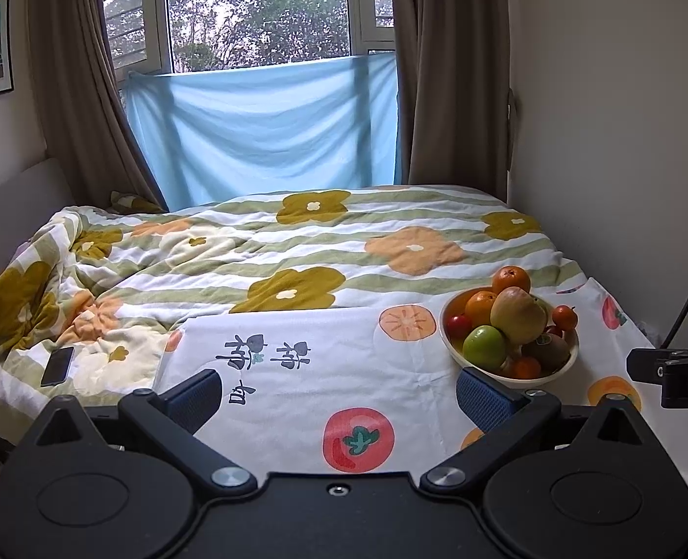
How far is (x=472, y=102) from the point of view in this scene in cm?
143.9

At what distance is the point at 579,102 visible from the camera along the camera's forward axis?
951 millimetres

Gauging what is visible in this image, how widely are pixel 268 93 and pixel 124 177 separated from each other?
32.57 inches

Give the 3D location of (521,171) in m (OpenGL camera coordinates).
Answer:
(0.787, 0.481, -1.437)

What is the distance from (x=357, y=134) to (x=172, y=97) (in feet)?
3.014

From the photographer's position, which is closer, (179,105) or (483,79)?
(483,79)

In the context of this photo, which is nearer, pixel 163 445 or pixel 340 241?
pixel 163 445

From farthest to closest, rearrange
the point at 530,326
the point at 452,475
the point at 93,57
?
1. the point at 93,57
2. the point at 530,326
3. the point at 452,475

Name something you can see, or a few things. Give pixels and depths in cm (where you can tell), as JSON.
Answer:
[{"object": "orange", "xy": [510, 280]}, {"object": "white fruit-print cloth", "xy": [325, 370], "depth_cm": 45.3}, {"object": "cream bowl", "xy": [455, 352], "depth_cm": 41.8}, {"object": "green apple", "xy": [485, 348], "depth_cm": 40.4}, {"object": "dark phone", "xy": [57, 366], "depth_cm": 68.3}, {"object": "flowered quilt", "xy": [227, 247], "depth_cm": 114.7}]

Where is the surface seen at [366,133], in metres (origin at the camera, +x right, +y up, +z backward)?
(0.111, 0.703, -1.663)

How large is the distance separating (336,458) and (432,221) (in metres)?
0.999

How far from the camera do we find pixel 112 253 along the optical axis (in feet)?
3.591

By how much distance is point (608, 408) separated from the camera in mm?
77

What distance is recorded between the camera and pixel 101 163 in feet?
4.797

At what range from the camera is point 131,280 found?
1019 mm

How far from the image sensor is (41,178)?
1.156 metres

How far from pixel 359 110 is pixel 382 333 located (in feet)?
4.584

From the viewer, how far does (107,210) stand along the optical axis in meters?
1.549
